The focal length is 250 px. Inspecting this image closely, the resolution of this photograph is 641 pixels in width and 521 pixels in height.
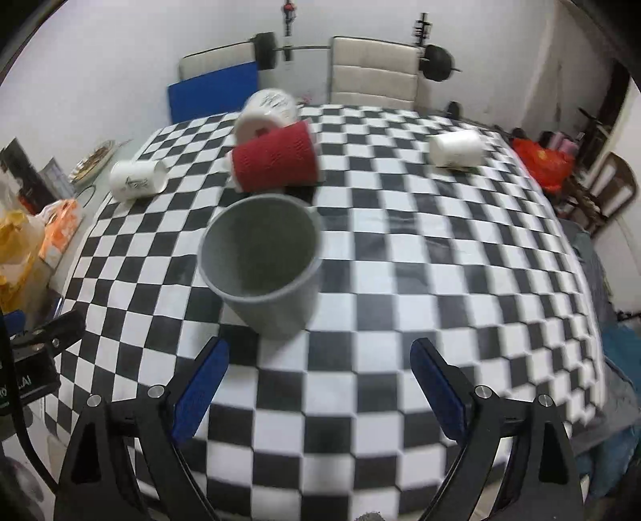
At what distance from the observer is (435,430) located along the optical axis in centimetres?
14.3

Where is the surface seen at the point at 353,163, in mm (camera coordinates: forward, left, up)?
(285, -43, 134)

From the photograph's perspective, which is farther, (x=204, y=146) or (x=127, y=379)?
(x=204, y=146)

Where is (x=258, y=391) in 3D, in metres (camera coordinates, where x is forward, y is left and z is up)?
(0.159, 0.043, -0.085)

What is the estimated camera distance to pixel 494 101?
1568 mm

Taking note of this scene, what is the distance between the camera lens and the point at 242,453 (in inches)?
5.30

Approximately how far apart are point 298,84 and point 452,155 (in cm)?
196.0

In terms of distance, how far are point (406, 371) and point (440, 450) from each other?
0.239 ft

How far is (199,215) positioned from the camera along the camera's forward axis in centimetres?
24.0

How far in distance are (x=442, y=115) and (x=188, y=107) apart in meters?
2.223

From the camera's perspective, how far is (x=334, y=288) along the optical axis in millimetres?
201

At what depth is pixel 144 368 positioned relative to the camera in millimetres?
159

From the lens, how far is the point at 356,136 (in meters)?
0.322

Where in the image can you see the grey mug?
[265, 261]

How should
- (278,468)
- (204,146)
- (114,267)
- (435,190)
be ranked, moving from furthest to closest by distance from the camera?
(204,146), (435,190), (114,267), (278,468)

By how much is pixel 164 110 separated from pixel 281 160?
105.1 cm

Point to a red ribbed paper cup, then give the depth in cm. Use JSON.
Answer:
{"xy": [275, 160], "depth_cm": 21.2}

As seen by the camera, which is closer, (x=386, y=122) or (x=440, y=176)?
(x=440, y=176)

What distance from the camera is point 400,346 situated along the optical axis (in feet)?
0.582
